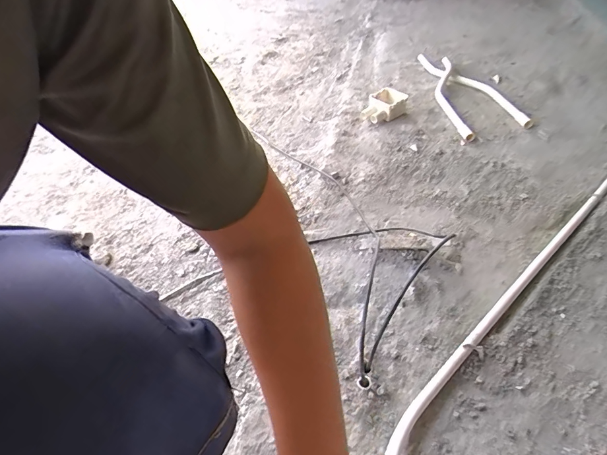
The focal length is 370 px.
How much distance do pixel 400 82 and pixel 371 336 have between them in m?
0.928

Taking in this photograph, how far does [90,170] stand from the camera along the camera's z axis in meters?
0.975

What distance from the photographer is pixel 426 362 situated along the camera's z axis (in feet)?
1.794

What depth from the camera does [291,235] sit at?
297 mm

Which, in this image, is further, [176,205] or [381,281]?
[381,281]

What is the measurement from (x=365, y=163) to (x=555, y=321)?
0.519m

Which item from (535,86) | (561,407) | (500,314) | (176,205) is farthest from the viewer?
(535,86)

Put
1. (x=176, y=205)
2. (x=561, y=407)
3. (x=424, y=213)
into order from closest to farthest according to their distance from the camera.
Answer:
(x=176, y=205) < (x=561, y=407) < (x=424, y=213)

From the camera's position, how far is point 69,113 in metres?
0.208

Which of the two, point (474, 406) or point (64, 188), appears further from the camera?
point (64, 188)

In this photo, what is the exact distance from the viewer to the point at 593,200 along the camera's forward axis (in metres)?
0.721

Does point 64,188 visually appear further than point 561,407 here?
Yes

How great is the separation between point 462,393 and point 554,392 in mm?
121

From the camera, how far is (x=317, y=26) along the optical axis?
1.903m

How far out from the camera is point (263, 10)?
2.081m

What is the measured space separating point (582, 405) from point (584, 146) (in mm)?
653

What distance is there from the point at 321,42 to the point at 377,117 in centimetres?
79.8

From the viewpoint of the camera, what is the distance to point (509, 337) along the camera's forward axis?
55.4 centimetres

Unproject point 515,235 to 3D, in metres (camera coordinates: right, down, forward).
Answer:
(0.402, 0.014, 0.707)

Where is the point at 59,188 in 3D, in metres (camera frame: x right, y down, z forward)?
(-0.604, -0.096, 0.924)

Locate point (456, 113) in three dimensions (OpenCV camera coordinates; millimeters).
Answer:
(410, -304, 995)

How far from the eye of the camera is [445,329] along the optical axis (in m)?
0.575

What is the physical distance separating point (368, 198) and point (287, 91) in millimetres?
679
